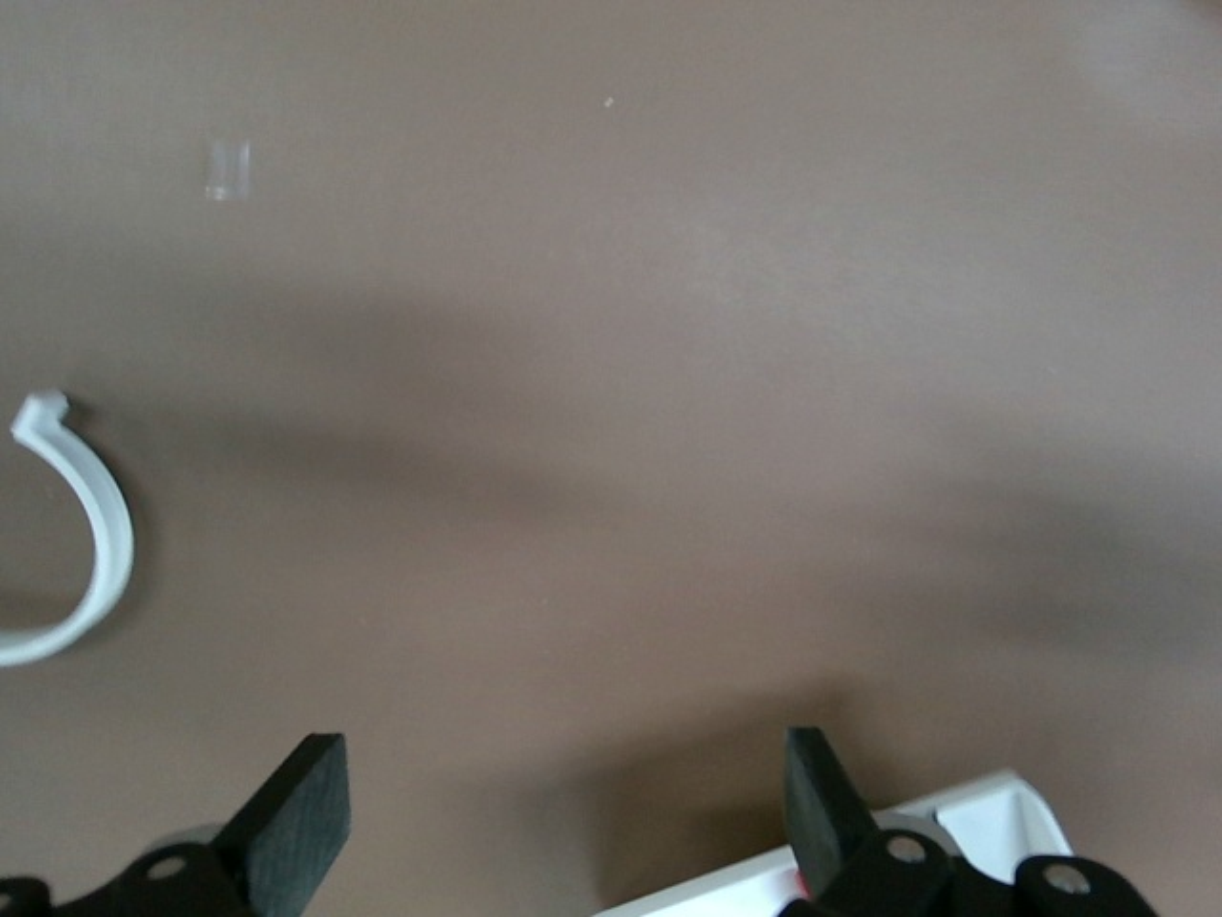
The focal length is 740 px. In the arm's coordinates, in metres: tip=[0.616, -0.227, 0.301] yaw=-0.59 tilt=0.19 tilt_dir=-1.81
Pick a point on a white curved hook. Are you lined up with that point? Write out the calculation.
White curved hook: pixel (115, 543)
Spot straight below the gripper: (566, 437)
Error right in the image ≈ -0.270 m
Error up in the image ≈ -0.051 m
Image right, in the arm's axes = (cos(yaw), sin(yaw)) = (cos(-0.59), sin(-0.59)) = (0.831, -0.556)
Image up, in the arm's axes = (-sin(yaw), cos(yaw)) = (0.556, 0.831)
Move = error right × image right + error up × image up = -0.270 × (0.831, -0.556) + (-0.051) × (0.556, 0.831) = (-0.253, 0.108) m
New position = tip + move = (0.616, -0.227) + (-0.253, 0.108) = (0.363, -0.119) m
Distance to move = √((-0.253)² + 0.108²) = 0.275 m
Lined up (within 0.02 m)? 0.275 ≥ 0.02, so no
